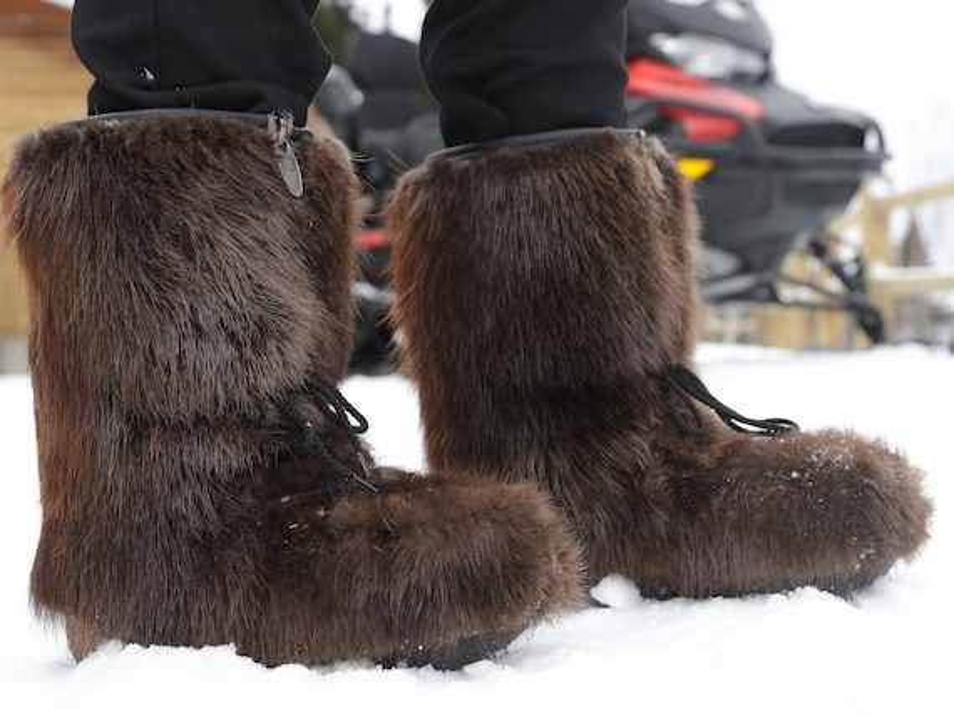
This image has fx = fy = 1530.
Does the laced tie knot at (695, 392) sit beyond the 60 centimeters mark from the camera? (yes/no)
yes
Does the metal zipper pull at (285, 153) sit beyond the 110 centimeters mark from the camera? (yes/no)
no
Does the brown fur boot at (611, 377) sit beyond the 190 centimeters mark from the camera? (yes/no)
no
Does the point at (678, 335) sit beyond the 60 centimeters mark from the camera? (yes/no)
yes
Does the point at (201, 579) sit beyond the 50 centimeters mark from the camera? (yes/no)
yes
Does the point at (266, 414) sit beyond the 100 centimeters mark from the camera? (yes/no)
no
